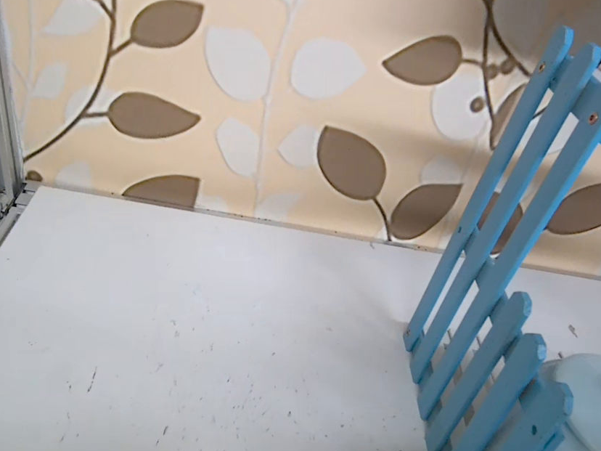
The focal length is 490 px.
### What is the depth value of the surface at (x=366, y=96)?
23.1 in

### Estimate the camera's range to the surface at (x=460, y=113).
24.0 in

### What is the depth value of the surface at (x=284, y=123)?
23.5 in

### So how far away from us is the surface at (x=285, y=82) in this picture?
22.5 in

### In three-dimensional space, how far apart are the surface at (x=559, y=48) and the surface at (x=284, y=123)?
12.1 in

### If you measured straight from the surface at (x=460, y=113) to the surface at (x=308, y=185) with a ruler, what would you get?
7.6 in

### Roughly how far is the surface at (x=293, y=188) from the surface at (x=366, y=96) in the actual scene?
5.4 in

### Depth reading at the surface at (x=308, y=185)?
25.2 in

